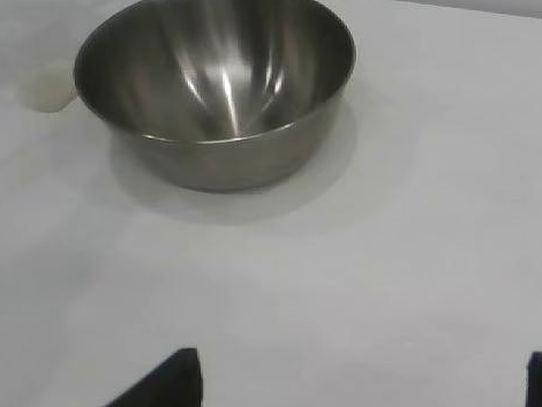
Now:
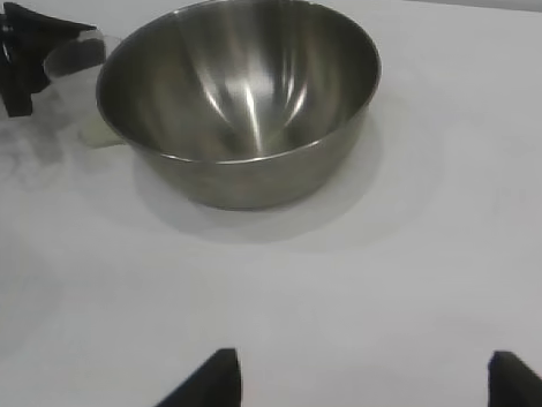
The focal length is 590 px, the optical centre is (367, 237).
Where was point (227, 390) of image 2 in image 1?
on the gripper
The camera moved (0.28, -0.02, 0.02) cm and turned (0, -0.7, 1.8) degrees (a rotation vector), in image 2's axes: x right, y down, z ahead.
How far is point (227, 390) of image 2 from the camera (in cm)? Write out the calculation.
Same point in image 1: it moves with the camera, so can't triangulate
Depth by eye ≈ 10.8 cm
